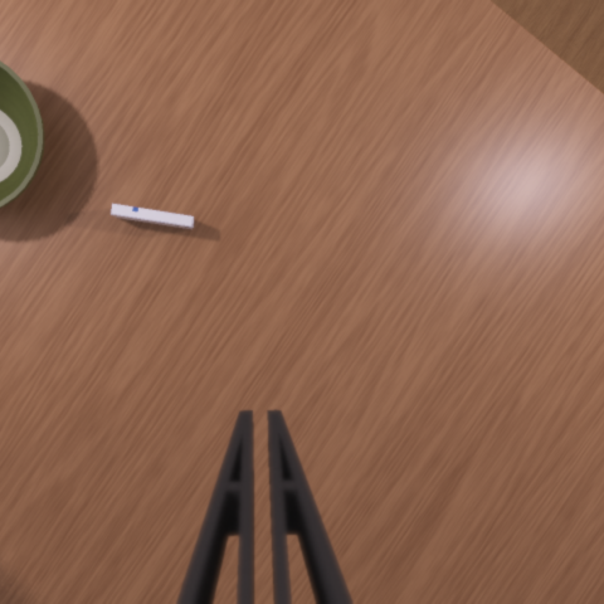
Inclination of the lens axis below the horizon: 78 degrees
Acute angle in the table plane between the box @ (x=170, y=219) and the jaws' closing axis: 10 degrees
